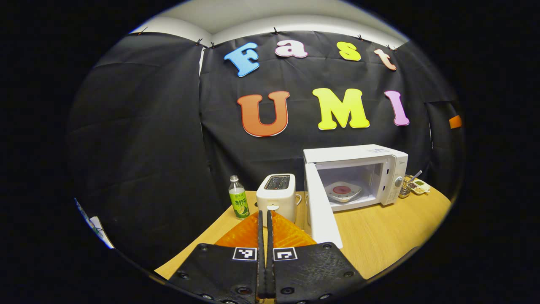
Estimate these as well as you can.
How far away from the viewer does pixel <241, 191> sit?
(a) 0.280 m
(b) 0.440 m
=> b
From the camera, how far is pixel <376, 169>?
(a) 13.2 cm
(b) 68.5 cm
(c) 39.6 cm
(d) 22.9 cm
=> c
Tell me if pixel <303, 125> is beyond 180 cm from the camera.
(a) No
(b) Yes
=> a
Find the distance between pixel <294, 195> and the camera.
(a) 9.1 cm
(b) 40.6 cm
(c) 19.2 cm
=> b
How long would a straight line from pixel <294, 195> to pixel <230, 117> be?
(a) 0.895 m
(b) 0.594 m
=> b
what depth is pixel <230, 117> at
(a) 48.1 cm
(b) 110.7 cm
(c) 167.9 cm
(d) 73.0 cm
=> d
